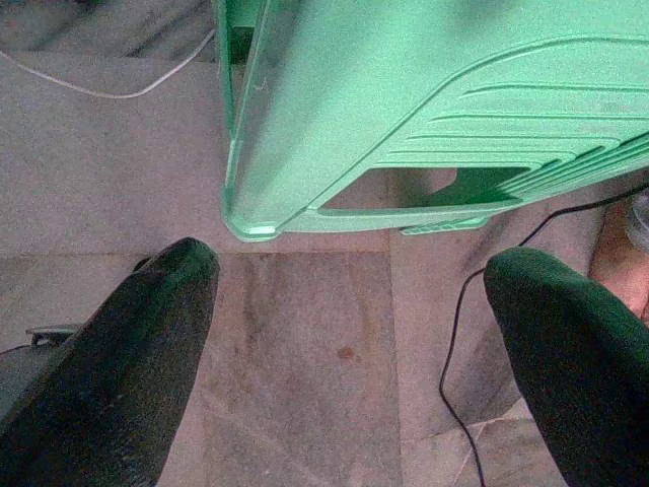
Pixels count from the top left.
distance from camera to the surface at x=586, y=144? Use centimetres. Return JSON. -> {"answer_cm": 28.8}
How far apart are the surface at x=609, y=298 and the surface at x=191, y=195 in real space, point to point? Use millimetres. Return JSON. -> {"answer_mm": 614}
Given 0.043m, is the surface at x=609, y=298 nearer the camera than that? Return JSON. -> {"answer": false}
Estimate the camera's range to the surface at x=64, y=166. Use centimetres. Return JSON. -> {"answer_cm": 59.4}
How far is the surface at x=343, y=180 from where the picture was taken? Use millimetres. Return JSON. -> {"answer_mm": 262}
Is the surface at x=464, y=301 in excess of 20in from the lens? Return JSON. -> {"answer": true}
